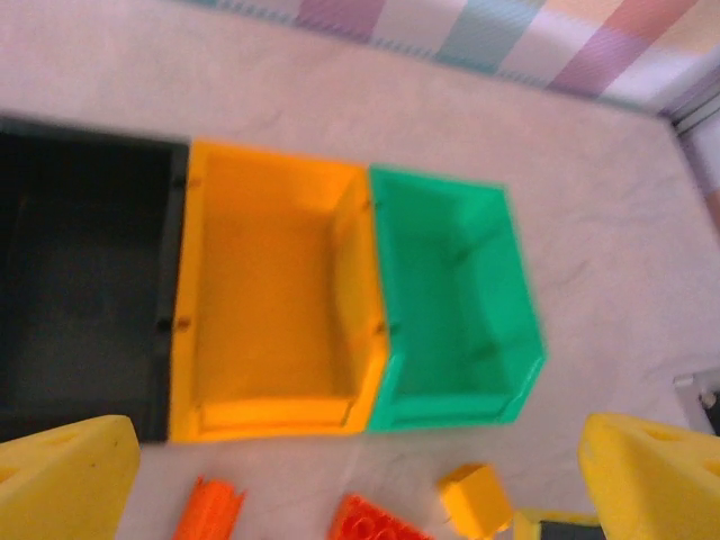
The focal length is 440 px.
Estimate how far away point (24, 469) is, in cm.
6.8
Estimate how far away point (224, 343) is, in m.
0.309
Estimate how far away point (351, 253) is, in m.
0.308
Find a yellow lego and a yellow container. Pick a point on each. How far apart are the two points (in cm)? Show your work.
Yellow lego: at (474, 495), depth ≈ 29.8 cm
Yellow container: at (281, 334), depth ≈ 32.6 cm
Offset across the image ≈ 17.1 cm
Depth offset = 32.6 − 29.8 = 2.8 cm
Straight-line distance = √(offset across the image² + depth offset²) = √(17.1² + 2.8²) = 17.3 cm
